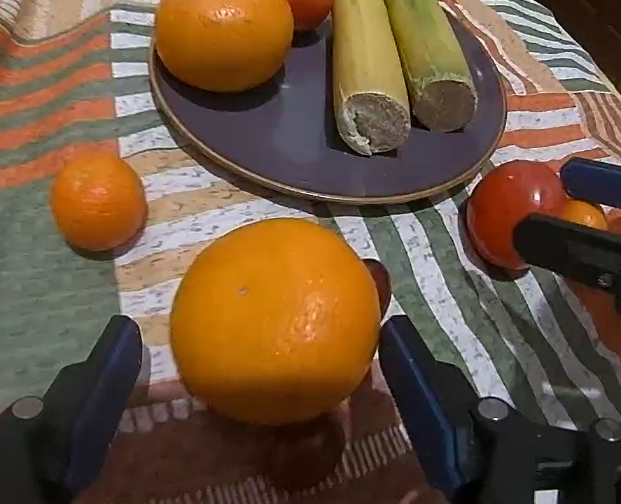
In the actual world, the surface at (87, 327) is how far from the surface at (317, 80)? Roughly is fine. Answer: About 0.16 m, straight-line.
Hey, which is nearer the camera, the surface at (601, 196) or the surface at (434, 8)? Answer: The surface at (601, 196) is closer to the camera.
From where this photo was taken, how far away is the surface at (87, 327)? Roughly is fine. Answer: Its depth is about 0.14 m.
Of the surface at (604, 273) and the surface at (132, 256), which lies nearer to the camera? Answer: The surface at (604, 273).
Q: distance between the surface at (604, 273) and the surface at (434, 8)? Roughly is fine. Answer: Roughly 0.17 m.
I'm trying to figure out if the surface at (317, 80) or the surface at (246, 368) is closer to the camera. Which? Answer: The surface at (246, 368) is closer to the camera.
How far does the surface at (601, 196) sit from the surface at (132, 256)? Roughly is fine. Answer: Approximately 0.20 m.
